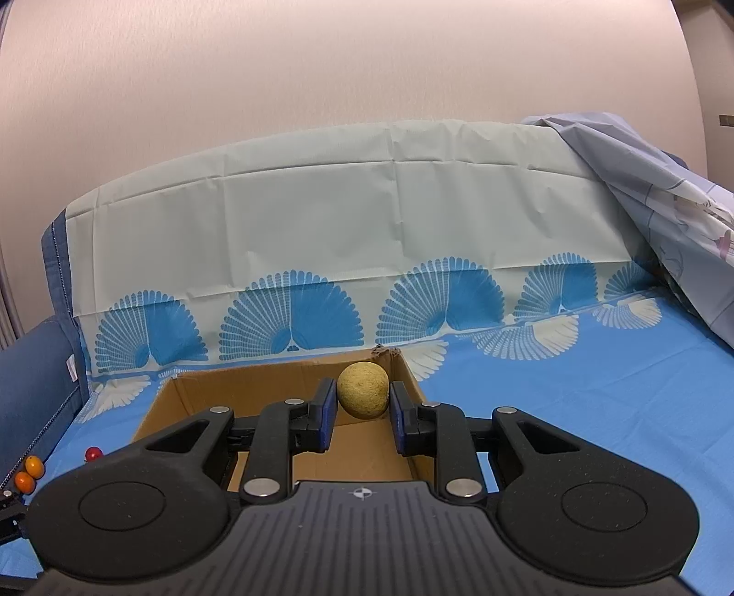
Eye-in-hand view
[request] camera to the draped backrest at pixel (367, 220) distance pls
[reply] 63.5 cm.
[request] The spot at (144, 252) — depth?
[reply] 57.7 cm.
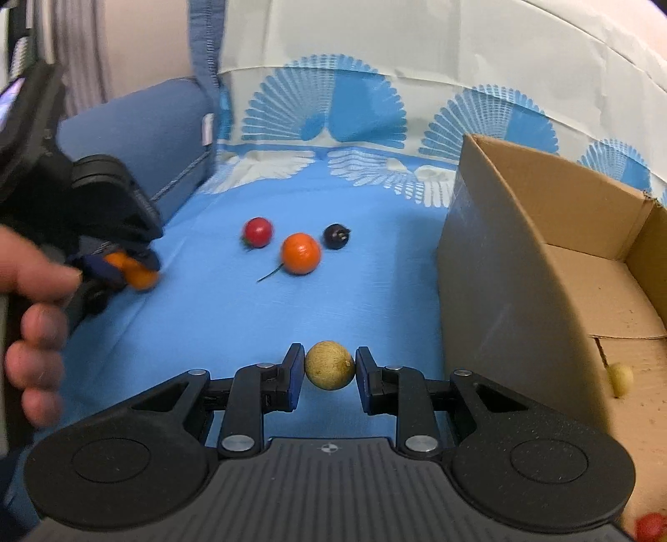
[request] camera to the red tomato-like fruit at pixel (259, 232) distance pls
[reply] 31.6 cm.
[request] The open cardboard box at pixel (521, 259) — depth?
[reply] 13.2 cm.
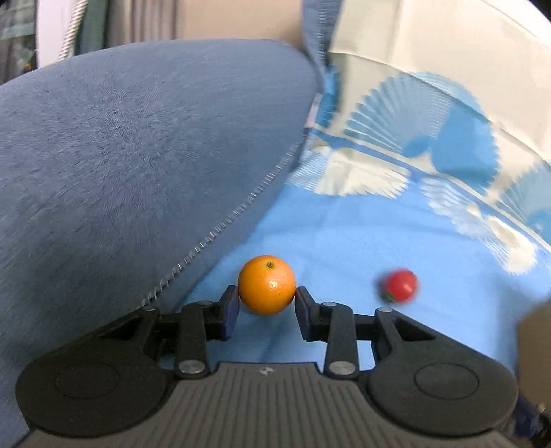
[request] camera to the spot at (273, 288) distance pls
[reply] 14.2 cm.
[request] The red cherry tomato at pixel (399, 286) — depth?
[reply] 17.9 cm.
